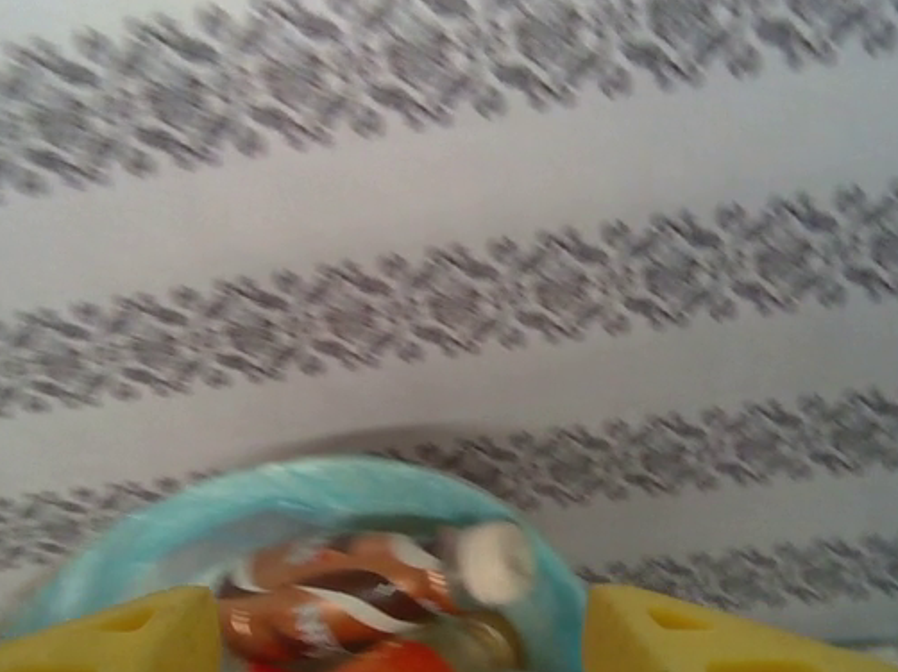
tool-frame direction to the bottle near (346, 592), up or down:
down
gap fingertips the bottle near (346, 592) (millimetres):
231
